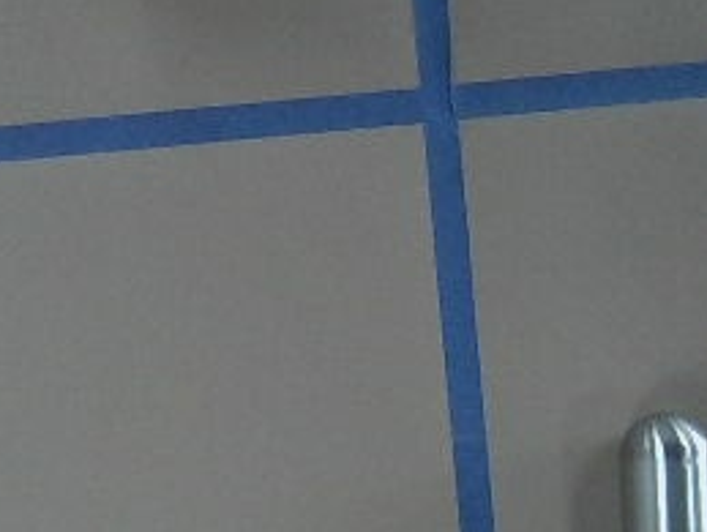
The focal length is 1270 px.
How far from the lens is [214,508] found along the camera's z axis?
1.148 ft

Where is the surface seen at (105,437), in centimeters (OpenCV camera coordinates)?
(-6.9, 4.8, 34.9)

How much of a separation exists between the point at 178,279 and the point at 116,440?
48 mm

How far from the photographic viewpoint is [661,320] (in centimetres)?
36.3

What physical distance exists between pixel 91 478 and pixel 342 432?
0.072 metres

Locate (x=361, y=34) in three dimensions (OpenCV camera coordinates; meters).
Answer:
(0.002, -0.064, 0.363)

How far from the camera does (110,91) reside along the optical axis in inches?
14.03

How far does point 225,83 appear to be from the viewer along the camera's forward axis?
359 mm

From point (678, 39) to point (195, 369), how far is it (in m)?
0.162

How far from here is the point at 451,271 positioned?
36.0 centimetres

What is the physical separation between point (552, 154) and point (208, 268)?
0.101 m

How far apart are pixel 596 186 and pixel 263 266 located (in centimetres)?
9.5

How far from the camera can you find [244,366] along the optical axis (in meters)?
0.353

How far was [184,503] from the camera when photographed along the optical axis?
0.349 m

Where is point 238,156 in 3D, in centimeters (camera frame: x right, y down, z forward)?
(-3.2, -3.0, 35.8)

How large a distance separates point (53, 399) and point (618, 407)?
0.520 feet

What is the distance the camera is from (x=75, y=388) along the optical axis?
1.146 ft

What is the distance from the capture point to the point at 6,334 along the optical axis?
0.349 m
